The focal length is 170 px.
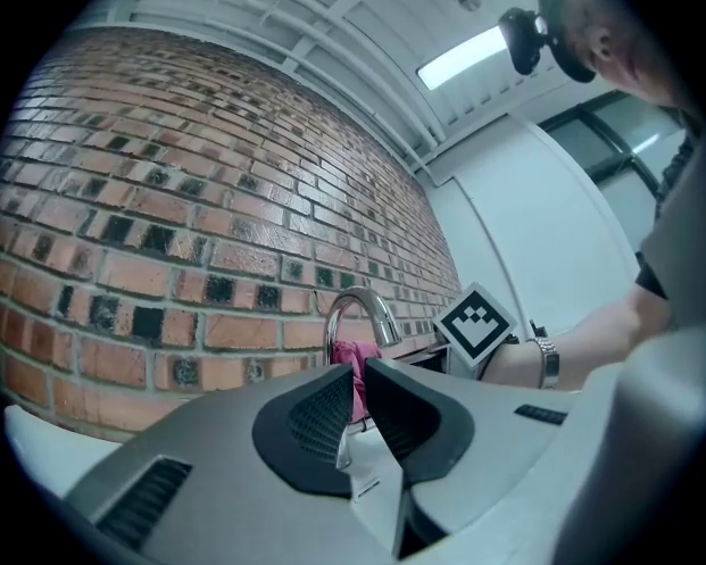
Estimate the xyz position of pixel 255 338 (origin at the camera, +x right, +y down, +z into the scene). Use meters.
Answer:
(-0.153, 0.088, 0.243)

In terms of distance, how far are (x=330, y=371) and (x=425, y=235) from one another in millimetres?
1141

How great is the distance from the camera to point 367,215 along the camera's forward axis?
0.609m

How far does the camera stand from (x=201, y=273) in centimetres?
21.3

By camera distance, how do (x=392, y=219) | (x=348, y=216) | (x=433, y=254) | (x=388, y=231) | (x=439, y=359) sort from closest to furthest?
(x=439, y=359)
(x=348, y=216)
(x=388, y=231)
(x=392, y=219)
(x=433, y=254)

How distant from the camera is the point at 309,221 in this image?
0.402m

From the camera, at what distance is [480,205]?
1.289 m

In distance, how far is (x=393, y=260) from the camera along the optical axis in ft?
2.055

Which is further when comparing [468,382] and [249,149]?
[249,149]

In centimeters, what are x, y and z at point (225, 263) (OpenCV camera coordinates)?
(-20.9, -3.1, 24.3)

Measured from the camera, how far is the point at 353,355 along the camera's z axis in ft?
0.743

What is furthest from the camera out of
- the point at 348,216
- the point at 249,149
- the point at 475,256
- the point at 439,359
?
the point at 475,256

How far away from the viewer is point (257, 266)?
0.922ft

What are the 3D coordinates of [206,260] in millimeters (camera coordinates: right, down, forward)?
(-231, -33, 222)

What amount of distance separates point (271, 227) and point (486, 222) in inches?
66.37

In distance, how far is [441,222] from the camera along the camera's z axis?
62.41 inches

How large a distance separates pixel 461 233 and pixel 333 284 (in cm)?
155.0

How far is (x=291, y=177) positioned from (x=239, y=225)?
22.1 centimetres

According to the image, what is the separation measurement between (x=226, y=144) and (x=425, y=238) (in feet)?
3.540

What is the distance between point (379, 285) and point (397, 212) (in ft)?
1.733

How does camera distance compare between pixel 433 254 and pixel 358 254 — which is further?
pixel 433 254

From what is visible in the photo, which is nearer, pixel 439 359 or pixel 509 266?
pixel 439 359

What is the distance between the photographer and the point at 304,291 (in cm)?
33.2
